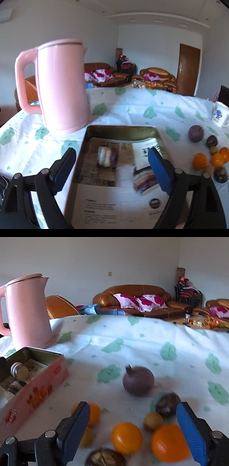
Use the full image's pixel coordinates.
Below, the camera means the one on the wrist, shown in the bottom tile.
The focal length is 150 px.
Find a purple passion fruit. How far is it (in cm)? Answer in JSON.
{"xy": [138, 381], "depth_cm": 22.5}
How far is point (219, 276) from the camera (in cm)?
303.6
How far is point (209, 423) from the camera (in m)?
0.19
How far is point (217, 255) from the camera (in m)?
2.77
